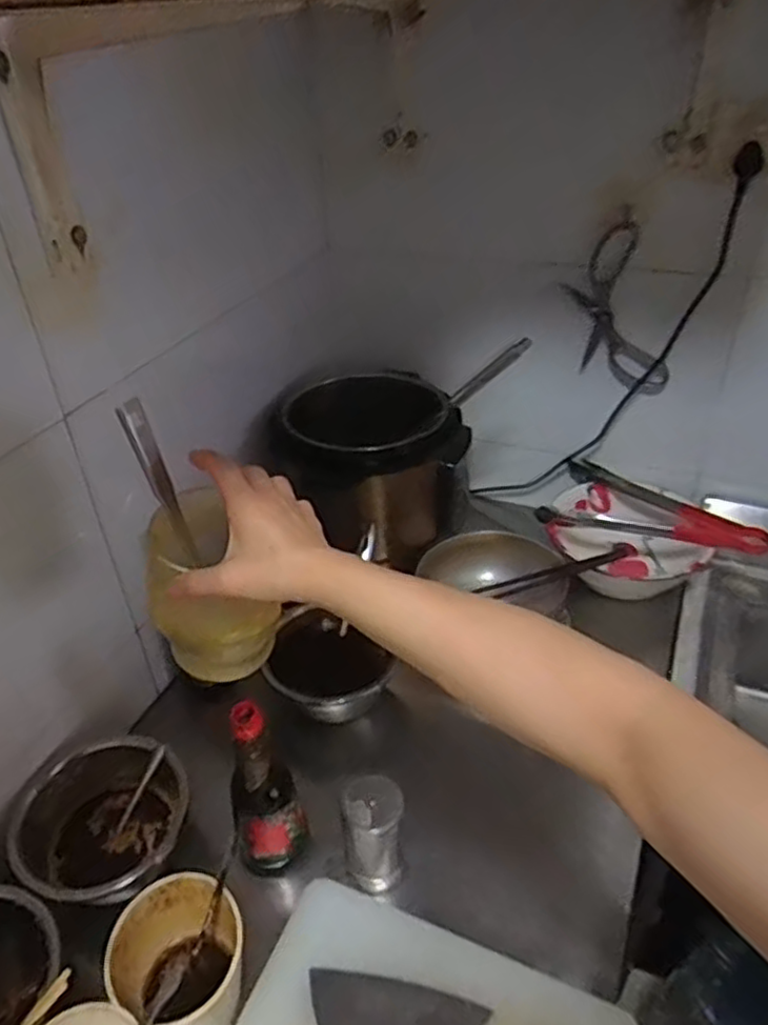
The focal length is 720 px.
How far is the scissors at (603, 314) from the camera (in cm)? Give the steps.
Opposite edges: (625, 205), (663, 390)
True size parallel to the image plane: about 26.0 cm
Size in the image = sqrt((663 - 625)^2 + (390 - 205)^2) = 189 px
Depth = focal length * true size / size in the image = 720 * 26.0 / 189 = 99.0 cm
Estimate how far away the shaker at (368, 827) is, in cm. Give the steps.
Opposite edges: (372, 774), (372, 894)
True size parallel to the image plane: about 12.1 cm
Size in the image = 894 - 774 = 120 px
Depth = focal length * true size / size in the image = 720 * 12.1 / 120 = 72.6 cm
